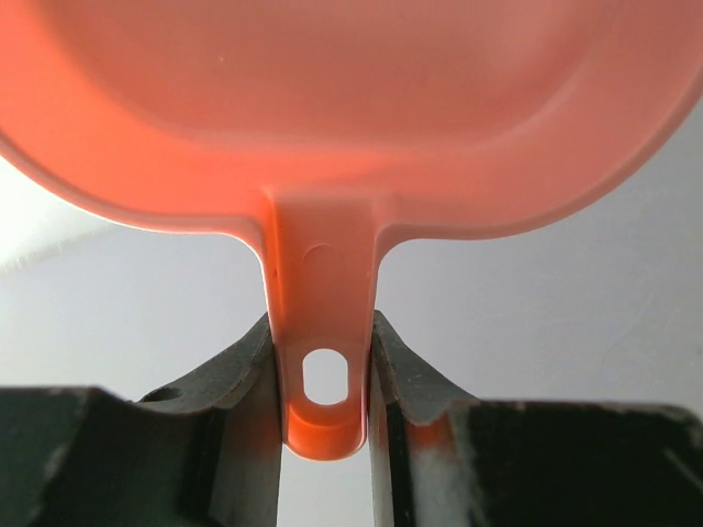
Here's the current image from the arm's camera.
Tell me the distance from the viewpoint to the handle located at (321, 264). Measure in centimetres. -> approx. 9.9 cm
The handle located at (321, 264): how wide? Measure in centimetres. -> approx. 2.5 cm
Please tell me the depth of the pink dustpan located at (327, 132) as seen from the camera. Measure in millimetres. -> approx. 109 mm
